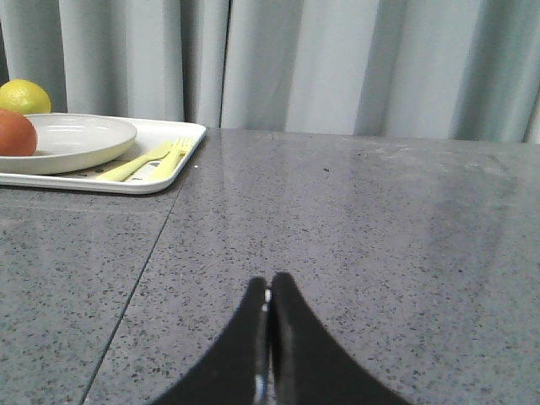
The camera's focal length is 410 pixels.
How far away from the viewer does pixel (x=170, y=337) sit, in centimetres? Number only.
23.5

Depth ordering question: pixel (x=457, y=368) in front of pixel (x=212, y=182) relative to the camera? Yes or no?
Yes

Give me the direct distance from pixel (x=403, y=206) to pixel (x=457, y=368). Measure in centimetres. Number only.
22.4

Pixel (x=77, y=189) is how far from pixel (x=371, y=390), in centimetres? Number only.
40.6

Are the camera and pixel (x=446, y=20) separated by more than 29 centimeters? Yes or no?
Yes

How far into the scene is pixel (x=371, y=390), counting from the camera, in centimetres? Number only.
6.3

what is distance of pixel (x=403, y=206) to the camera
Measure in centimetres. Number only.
43.3

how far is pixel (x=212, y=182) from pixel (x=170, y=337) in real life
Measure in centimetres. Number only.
24.5

